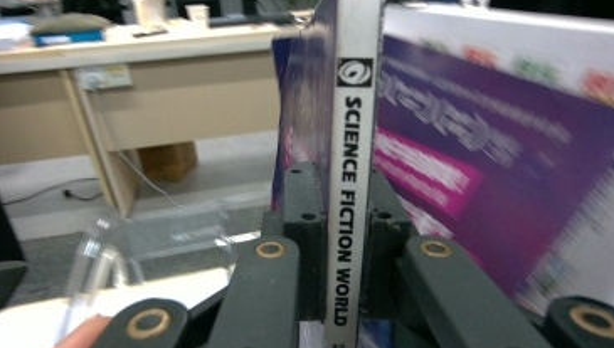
Input: How far is the magazine at (354,157) from where the picture was taken?
Output: 0.07 meters
Input: Say the depth of the point at (214,105).
Output: 1.46 meters
Input: Can you tell me which is farther away, the point at (56,71) or the point at (473,143)?
Output: the point at (56,71)
Input: Let me know whether the point at (116,135) is farther from the camera than 0.7 meters. (Y/N)
Output: Y
Input: I want to know how far the point at (153,120) is from the camera.
Output: 1.44 meters
Input: Give me the direct distance from the point at (153,120) to the magazine at (354,157).
Output: 1.51 meters
Input: Between the point at (185,163) and the point at (89,91), which is at greater depth?
Output: the point at (185,163)
Input: Find the distance between the point at (116,135) and the point at (56,71).
Output: 0.30 meters
